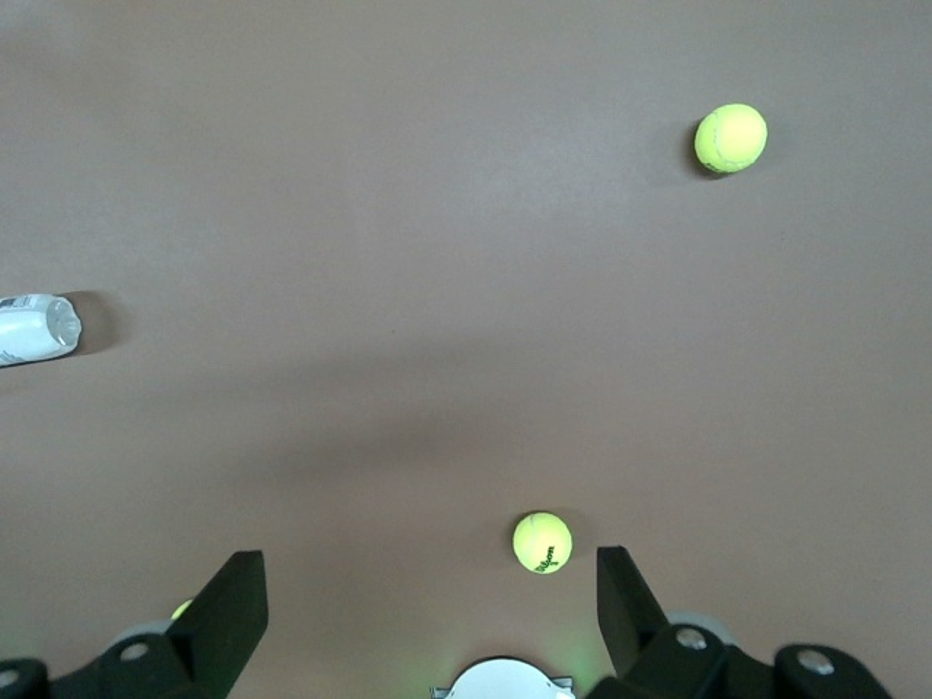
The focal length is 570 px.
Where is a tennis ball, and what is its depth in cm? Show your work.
Pixel: (733, 131)
Edges: (731, 104), (731, 172)
Apparent size = 172 - 104 = 68 px
True size ~ 6.5 cm
Depth = focal length * true size / apparent size = 570 * 6.5 / 68 = 54.5 cm
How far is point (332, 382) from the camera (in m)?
0.663
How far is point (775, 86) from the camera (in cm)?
58.5
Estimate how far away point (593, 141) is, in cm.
60.2
